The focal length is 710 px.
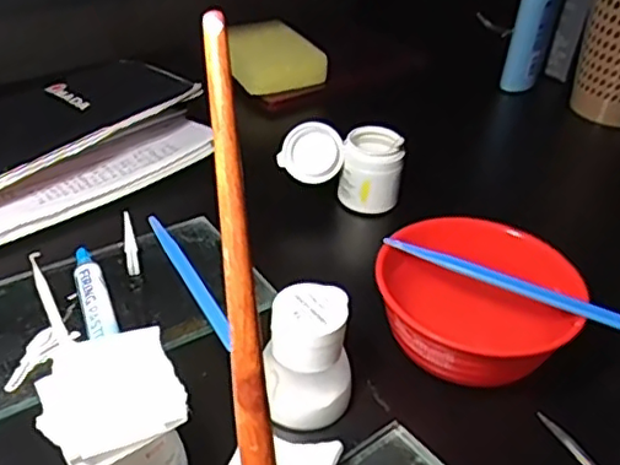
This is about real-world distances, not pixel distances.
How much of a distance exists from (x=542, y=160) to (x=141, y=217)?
16.99 inches

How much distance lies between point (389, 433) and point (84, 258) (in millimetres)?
215

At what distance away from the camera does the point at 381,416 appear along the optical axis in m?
0.375

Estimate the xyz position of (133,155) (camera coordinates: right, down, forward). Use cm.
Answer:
(-13.4, -5.9, 53.7)

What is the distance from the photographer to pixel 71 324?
402mm

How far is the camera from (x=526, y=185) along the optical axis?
2.477 feet

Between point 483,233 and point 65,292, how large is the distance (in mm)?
251

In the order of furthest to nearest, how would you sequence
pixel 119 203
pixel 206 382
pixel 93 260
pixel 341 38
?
pixel 341 38, pixel 119 203, pixel 93 260, pixel 206 382

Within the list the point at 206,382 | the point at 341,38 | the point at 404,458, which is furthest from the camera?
the point at 341,38

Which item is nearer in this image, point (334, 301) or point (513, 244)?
point (334, 301)

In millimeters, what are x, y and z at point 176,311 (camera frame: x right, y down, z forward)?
(-80, 47, 424)

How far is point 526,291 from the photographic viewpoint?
380 millimetres

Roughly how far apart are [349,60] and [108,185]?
0.403m

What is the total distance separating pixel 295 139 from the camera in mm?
504

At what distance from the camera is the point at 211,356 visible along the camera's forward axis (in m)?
0.398

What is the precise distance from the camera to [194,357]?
399mm

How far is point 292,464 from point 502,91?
1.636ft

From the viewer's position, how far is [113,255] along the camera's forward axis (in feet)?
1.481

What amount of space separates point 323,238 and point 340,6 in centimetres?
36.6

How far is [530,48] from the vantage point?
67.8cm

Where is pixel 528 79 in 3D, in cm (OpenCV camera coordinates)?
(21.1, -14.8, 69.7)

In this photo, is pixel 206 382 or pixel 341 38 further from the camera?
pixel 341 38

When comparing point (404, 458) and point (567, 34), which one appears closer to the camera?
point (404, 458)
